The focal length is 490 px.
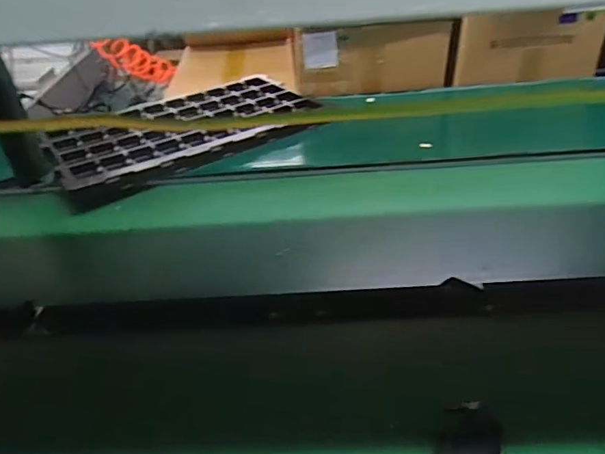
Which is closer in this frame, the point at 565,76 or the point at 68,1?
the point at 68,1

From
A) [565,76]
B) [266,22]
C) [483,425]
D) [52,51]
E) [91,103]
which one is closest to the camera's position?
[483,425]

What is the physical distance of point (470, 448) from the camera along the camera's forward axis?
44.1 cm

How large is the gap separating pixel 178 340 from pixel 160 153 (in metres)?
0.429

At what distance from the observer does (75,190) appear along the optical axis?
0.782m

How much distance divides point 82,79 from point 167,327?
894mm

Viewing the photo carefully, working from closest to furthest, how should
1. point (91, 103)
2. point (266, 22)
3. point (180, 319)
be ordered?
point (180, 319)
point (266, 22)
point (91, 103)

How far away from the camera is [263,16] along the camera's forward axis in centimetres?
77.3

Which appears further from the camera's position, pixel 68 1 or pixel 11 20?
pixel 68 1

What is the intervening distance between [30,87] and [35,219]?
41.2 cm

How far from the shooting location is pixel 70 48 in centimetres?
54.9

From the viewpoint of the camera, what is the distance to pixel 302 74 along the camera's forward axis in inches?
44.71

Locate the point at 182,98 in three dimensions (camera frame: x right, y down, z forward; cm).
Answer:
(-28.1, -30.1, 112.6)

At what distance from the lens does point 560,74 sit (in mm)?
1122

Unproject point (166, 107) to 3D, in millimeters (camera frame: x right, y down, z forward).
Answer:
(-304, -268, 1073)

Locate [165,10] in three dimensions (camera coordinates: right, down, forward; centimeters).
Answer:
(-19.1, -30.1, 66.8)

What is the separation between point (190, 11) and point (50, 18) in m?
0.239

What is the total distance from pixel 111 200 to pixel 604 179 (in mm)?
814

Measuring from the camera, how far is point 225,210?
3.024 feet

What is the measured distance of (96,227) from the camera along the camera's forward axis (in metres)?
0.798

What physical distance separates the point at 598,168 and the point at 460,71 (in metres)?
0.447

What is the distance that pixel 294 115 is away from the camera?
100.6 centimetres

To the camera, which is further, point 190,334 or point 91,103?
point 91,103
